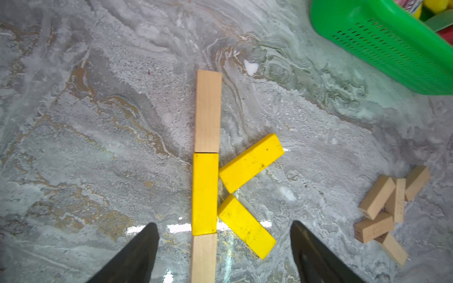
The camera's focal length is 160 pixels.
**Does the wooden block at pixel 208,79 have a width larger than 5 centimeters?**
No.

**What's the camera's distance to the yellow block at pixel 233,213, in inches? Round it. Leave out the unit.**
8

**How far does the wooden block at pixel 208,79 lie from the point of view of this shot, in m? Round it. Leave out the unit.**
0.18

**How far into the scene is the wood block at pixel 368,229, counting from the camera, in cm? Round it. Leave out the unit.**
27

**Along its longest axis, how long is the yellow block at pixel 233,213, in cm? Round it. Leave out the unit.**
9

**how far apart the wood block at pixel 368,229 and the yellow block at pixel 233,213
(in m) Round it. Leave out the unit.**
0.25

